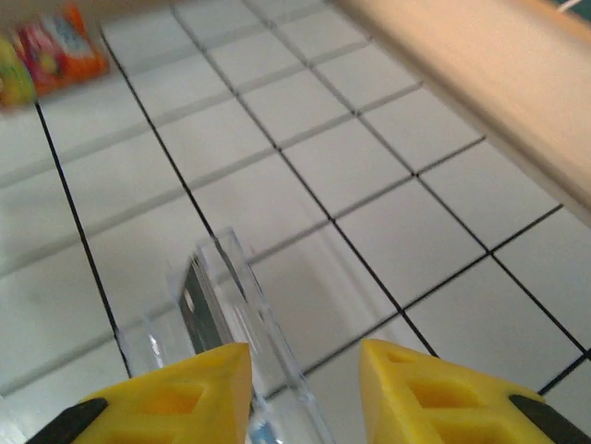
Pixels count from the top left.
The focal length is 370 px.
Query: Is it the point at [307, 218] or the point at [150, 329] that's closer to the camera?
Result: the point at [150, 329]
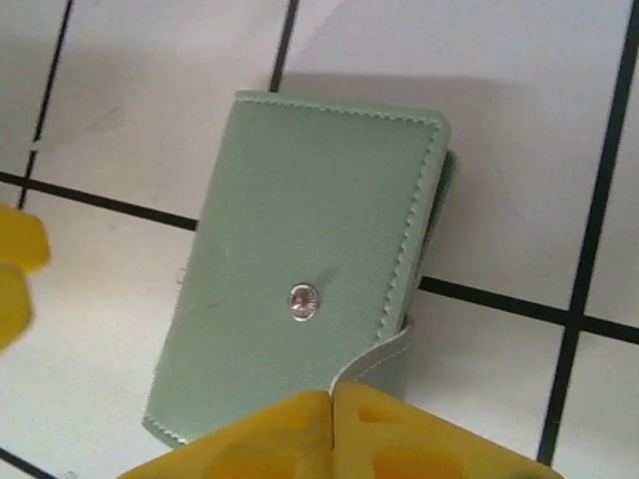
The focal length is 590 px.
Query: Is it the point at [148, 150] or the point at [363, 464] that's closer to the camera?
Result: the point at [363, 464]
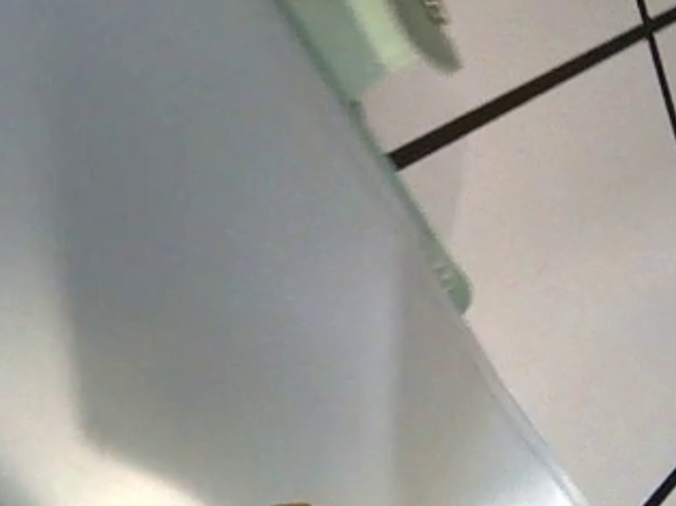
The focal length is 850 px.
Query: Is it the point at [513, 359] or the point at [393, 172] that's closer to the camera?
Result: the point at [393, 172]
